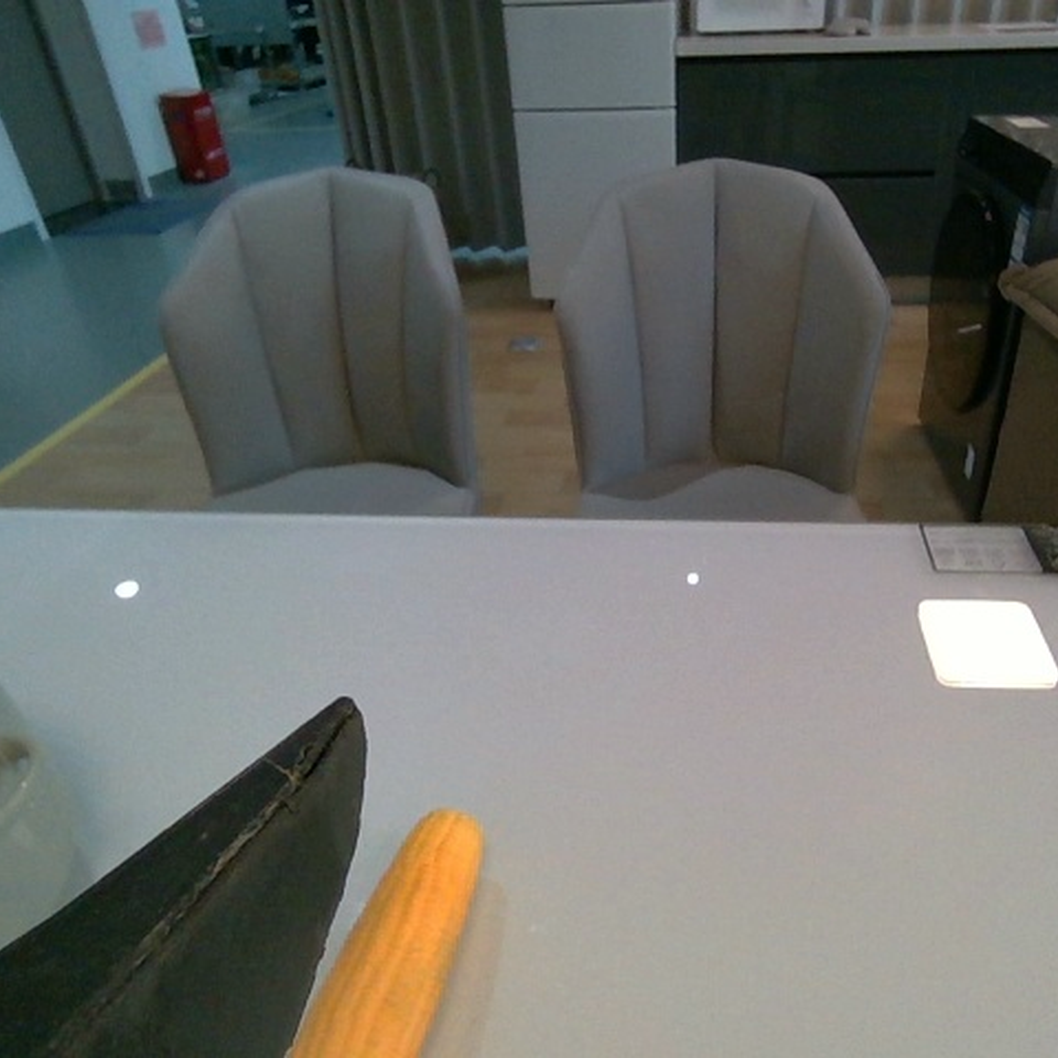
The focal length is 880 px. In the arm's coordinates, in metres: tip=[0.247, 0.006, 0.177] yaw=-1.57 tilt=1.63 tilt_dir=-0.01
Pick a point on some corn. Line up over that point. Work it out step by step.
Corn: at (393, 944)
Going straight down, the gripper lands: below the image
Offset right in the image ≈ -0.132 m
Offset up in the image ≈ 0.188 m
Image right, in the arm's axes = (cos(yaw), sin(yaw)) = (cos(-1.57), sin(-1.57)) = (0.001, -1.000)
Image up, in the arm's axes = (-sin(yaw), cos(yaw)) = (1.000, 0.001)
Move = offset right × image right + offset up × image up = -0.132 × (0.001, -1.000) + 0.188 × (1.000, 0.001) = (0.188, 0.132) m
New position = tip + move = (0.247, 0.006) + (0.188, 0.132) = (0.435, 0.138) m
Length of the move = √(0.188² + 0.132²) = 0.230 m
Lined up already (within 0.02 m)? 0.230 ≥ 0.02, so no
